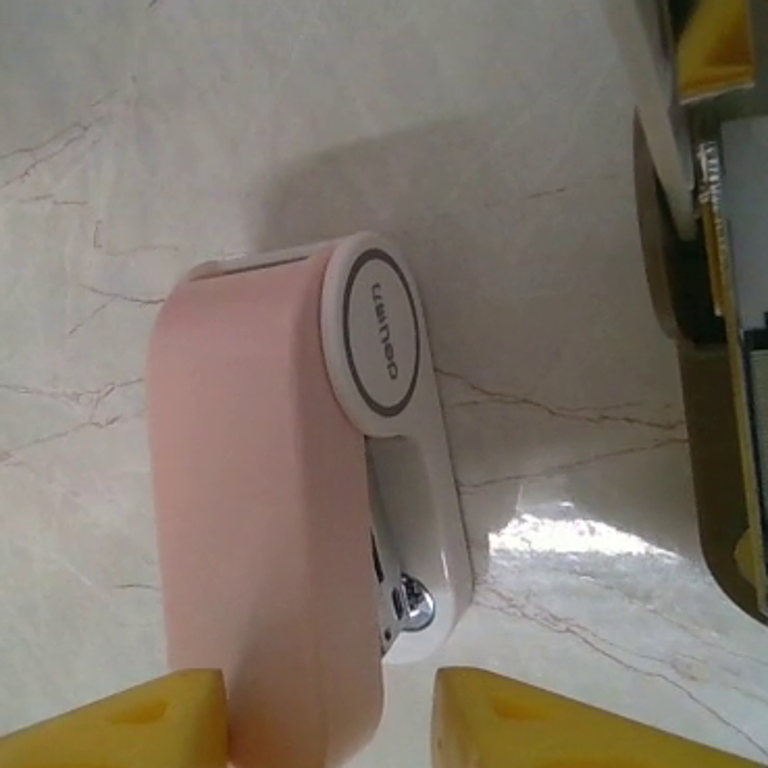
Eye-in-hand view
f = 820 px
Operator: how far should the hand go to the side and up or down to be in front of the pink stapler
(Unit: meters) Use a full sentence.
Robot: To aim the arm at the pink stapler, jog it 0.002m left and 0.018m up.
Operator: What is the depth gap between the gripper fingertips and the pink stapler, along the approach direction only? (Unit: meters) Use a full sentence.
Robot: Counting only the direction the gripper points, the pink stapler is ahead of the jaw tips by 0.008m.
